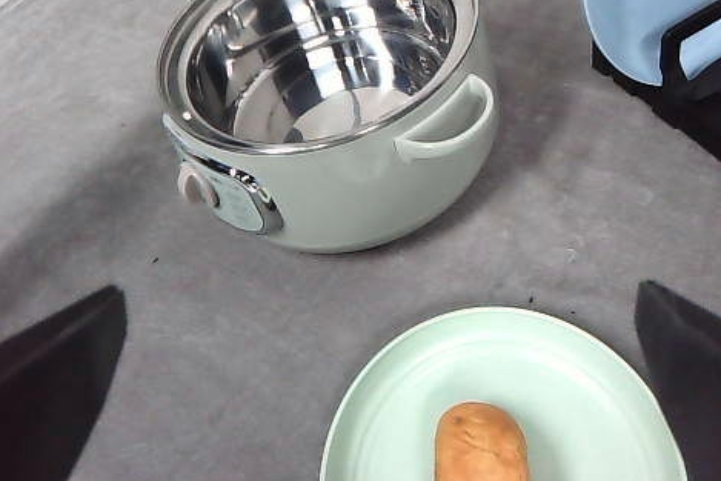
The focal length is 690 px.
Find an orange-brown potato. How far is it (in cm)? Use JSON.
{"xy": [481, 452], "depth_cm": 36.5}
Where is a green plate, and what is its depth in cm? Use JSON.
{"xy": [601, 444], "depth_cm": 39.9}
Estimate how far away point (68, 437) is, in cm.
9.4
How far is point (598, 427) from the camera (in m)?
0.406
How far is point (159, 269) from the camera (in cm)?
55.9
